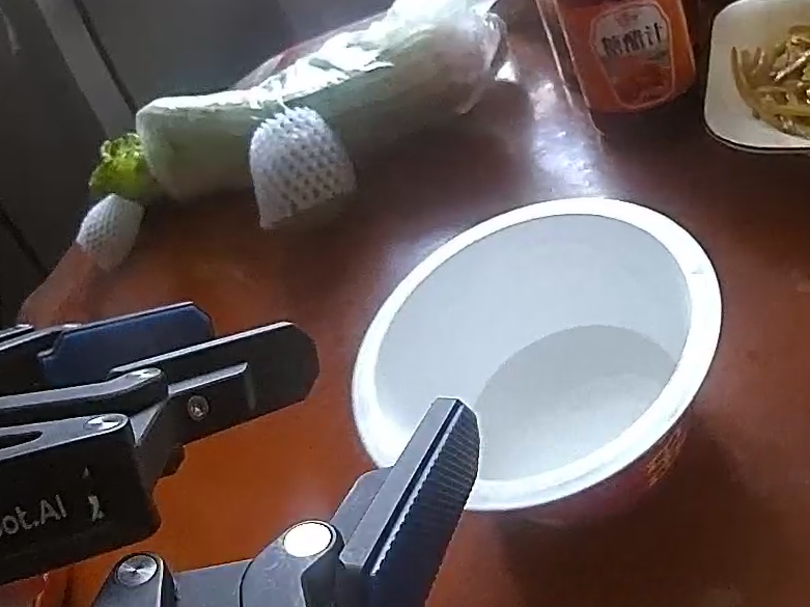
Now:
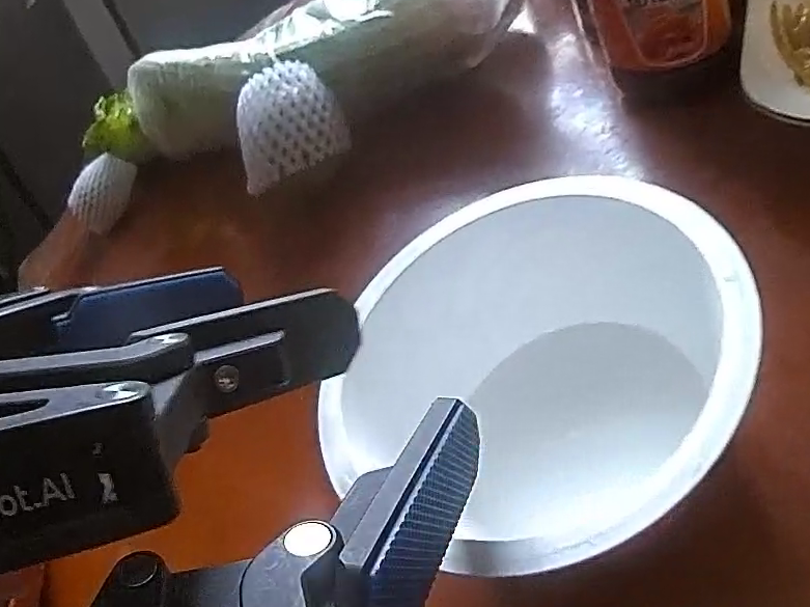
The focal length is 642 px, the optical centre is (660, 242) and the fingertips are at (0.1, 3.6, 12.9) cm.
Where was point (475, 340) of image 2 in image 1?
[478, 348]
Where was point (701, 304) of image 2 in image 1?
[673, 300]
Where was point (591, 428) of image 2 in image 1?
[581, 413]
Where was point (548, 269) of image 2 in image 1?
[541, 278]
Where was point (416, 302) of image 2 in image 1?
[425, 316]
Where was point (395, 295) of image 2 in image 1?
[407, 311]
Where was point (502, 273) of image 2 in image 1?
[500, 287]
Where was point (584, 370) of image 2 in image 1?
[573, 366]
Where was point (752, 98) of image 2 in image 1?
[715, 132]
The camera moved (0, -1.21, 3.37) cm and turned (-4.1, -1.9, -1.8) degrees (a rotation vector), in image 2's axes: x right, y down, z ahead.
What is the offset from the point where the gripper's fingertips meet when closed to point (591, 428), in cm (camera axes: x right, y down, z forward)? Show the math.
In image 1: (581, 413)
Lens distortion: small
Without the rotation = (581, 413) rotated by (4.1, 1.9, 1.8) degrees = (599, 362)
Shift in y = 362 − 428 = -66 px
Pixels from centre = 362 − 242 = 120 px
Depth = (focal length × move down − pixels from centre × move ahead) / shift = (642 × (-1.21) − 120 × 3.37) / (-66) = (-776.82 − 404.4) / (-66) = -1181.22 / (-66) = 17.9 cm
Right of the camera ≈ -2.0 cm
Down from the camera ≈ 5.4 cm
Offset = (right, down, depth) − fingertips = (-2.0, 5.4, 17.9) − (0.1, 3.6, 12.9) = (-2.1, 1.8, 5.0) cm
Would the fingertips close on that exact spot? no
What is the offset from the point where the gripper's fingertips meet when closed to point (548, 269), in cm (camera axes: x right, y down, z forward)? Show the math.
In image 1: (541, 278)
Lens distortion: small
Without the rotation = (541, 278) rotated by (4.1, 1.9, 1.8) degrees = (563, 229)
Shift in y = 229 − 269 = -40 px
Pixels from centre = 229 − 242 = -13 px
Depth = (focal length × move down − pixels from centre × move ahead) / shift = (642 × (-1.21) − (-13) × 3.37) / (-40) = (-776.82 − (-43.81)) / (-40) = -733.01 / (-40) = 18.3 cm
Right of the camera = (x − centre x) × depth / focal length = (548 − 660) × 18.3 / 642 = -3.2 cm
Down from the camera = (y − centre y) × depth / focal length = (269 − 242) × 18.3 / 642 = 0.8 cm
Offset = (right, down, depth) − fingertips = (-3.2, 0.8, 18.3) − (0.1, 3.6, 12.9) = (-3.3, -2.8, 5.4) cm
Would the fingertips close on that exact spot? no
